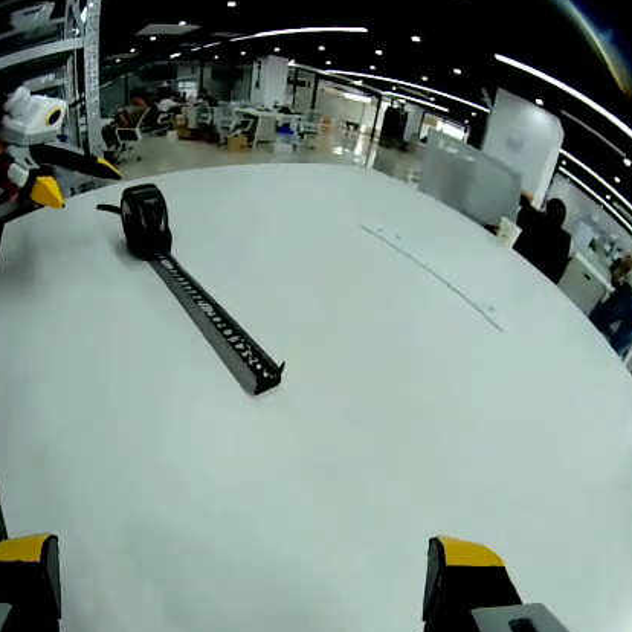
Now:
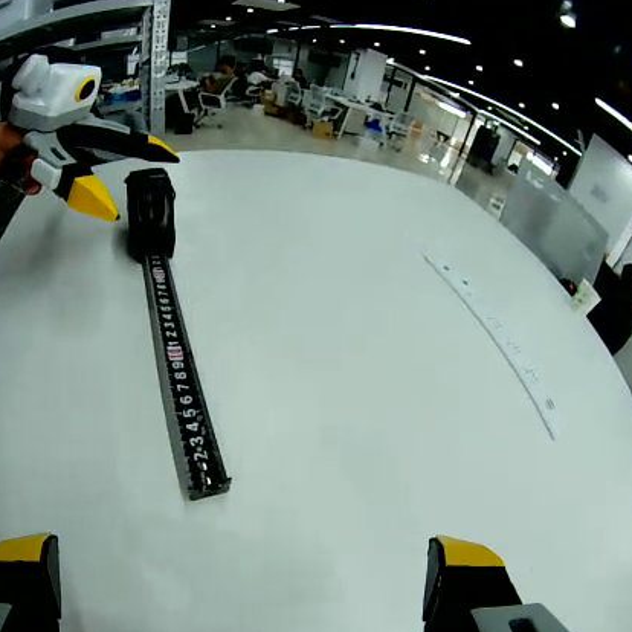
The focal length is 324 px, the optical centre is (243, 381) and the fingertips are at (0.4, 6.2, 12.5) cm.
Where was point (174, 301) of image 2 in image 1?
[195, 285]
